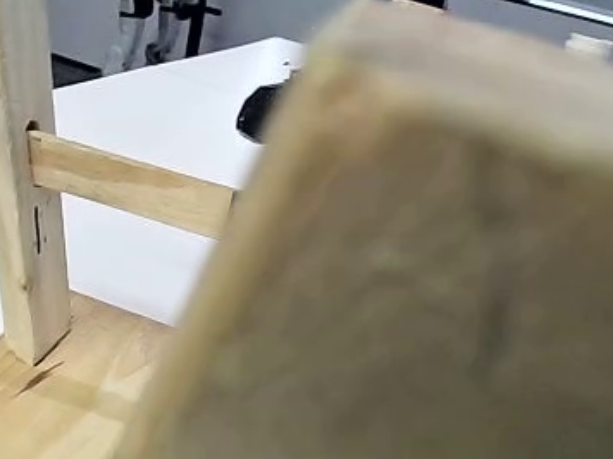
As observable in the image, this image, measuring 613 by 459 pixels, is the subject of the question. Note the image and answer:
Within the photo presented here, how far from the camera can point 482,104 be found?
0.233 feet

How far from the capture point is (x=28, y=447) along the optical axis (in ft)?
0.741

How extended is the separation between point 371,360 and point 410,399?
0.010 m

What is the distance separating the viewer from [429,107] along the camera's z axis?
0.235 ft

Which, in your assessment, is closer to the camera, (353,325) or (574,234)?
(574,234)

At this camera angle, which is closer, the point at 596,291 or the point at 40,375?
the point at 596,291

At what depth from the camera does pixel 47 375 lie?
26.2cm

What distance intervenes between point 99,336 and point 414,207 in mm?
273

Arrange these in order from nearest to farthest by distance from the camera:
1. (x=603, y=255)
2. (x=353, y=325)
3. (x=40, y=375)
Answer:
(x=603, y=255), (x=353, y=325), (x=40, y=375)

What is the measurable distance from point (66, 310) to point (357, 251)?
0.257 meters

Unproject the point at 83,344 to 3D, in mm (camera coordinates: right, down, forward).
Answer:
(-129, 67, 286)

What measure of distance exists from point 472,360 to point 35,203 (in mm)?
229

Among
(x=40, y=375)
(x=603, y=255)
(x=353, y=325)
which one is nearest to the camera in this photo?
(x=603, y=255)

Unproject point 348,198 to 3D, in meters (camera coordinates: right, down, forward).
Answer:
(0.006, -0.004, 0.073)

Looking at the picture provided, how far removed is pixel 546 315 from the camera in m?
0.064

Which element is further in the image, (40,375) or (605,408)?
(40,375)

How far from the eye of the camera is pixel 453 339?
0.069 m

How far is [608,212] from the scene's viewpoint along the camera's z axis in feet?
0.201

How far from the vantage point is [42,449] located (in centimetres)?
22.8

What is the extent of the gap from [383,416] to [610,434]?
0.029m

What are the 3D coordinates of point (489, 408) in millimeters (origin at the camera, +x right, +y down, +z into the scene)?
(23, 23, 69)

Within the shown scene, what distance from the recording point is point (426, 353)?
0.244 feet

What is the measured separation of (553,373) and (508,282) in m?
0.012
